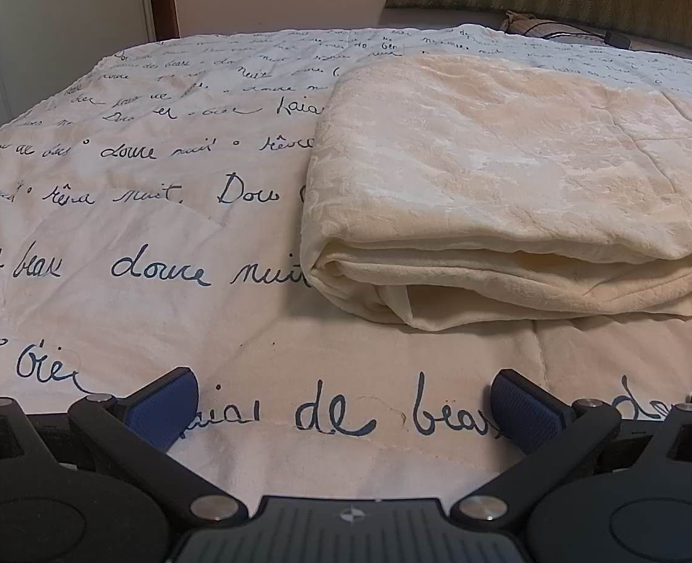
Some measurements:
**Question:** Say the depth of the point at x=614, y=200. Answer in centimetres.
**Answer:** 17.8 centimetres

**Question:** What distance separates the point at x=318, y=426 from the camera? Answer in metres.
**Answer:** 0.135 metres

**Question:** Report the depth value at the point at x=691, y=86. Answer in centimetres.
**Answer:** 46.1 centimetres

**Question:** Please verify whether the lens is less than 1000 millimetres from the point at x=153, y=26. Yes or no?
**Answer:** no

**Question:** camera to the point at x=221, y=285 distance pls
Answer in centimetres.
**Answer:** 18.4 centimetres

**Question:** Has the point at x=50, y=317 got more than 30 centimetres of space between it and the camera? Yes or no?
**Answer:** no

